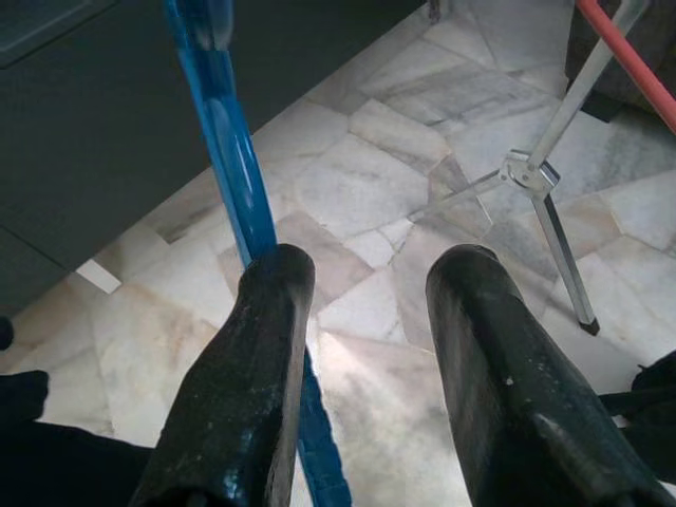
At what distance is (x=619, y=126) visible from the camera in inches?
39.07

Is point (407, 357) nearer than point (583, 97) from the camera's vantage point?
No

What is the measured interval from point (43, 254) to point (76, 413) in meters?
0.350

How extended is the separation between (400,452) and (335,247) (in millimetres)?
422

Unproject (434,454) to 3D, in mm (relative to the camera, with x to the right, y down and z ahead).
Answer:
(162, 331, 706)

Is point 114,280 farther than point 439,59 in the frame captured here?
No

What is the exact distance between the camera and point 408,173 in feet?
3.263

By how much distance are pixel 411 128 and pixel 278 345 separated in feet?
3.506

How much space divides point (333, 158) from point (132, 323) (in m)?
0.588

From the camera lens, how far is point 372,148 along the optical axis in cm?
104.6

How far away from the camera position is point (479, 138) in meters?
1.024

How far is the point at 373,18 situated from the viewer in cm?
87.3

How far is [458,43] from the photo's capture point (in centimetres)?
120.4

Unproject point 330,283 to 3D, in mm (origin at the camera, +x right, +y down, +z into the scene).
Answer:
(-16, 56, 880)

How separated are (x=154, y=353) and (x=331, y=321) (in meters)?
0.360

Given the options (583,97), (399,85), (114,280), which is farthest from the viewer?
(399,85)

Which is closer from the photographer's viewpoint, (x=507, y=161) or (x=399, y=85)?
(x=507, y=161)

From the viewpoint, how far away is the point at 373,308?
0.843 m

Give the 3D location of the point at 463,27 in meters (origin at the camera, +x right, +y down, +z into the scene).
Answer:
(0.369, -0.673, 1.238)

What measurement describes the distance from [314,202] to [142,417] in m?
0.565

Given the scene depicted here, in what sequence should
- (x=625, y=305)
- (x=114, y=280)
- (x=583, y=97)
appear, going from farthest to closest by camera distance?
(x=114, y=280)
(x=625, y=305)
(x=583, y=97)

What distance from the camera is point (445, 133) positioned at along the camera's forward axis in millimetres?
1041

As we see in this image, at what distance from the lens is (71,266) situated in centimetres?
71.7
